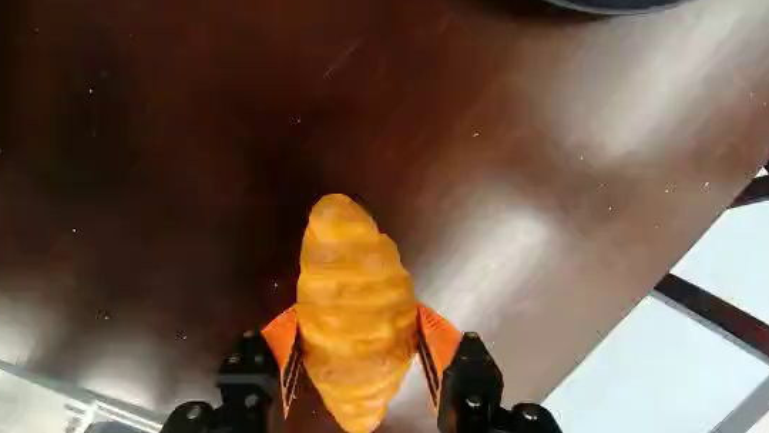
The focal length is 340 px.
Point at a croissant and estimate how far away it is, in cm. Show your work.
Position in the image: (353, 299)
Opposite edges: (296, 315), (415, 315)
Span in the image = 415 - 296 = 119 px
Real span ≈ 5.8 cm
Depth = focal length · real span / span in the image = 340 · 5.8 / 119 = 16.6 cm
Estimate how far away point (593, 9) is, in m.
0.144
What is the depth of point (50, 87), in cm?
13.4
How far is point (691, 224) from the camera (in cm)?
21.9
